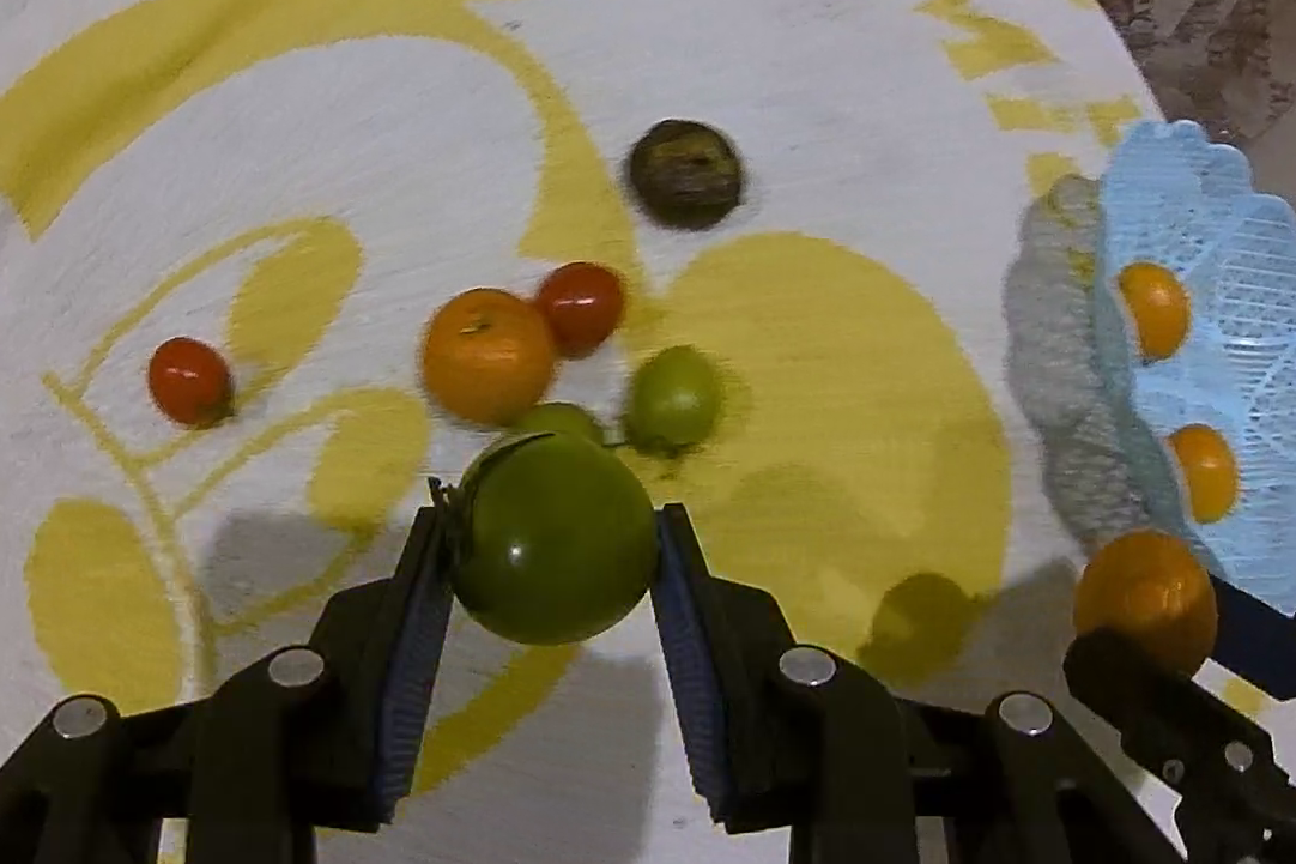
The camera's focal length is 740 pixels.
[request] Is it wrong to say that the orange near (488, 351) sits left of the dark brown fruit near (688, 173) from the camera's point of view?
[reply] no
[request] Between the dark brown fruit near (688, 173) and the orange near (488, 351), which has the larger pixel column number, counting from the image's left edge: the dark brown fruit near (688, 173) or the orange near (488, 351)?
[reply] the dark brown fruit
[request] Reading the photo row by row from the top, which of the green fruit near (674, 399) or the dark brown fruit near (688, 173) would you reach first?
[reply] the dark brown fruit
